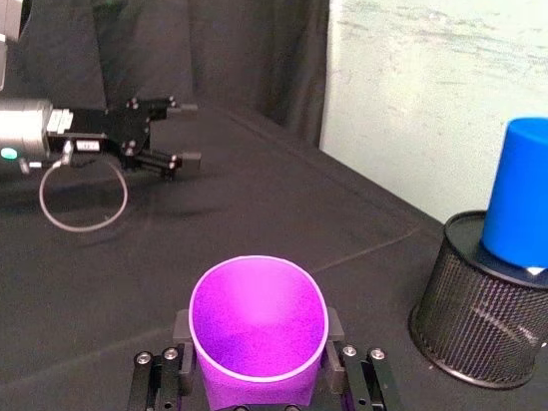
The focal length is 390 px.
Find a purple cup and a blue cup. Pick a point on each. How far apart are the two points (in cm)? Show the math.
Purple cup: pixel (259, 315), depth ≈ 17.2 cm
Blue cup: pixel (515, 226), depth ≈ 23.7 cm
Offset in the image plane ≈ 16.5 cm
Depth offset = 23.7 - 17.2 = 6.5 cm
Straight-line distance = √(offset in the image plane² + depth offset²) = √(16.5² + 6.5²) = 17.7 cm
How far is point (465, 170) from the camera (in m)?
0.70
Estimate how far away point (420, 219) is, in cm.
46.2
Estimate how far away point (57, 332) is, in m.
0.32
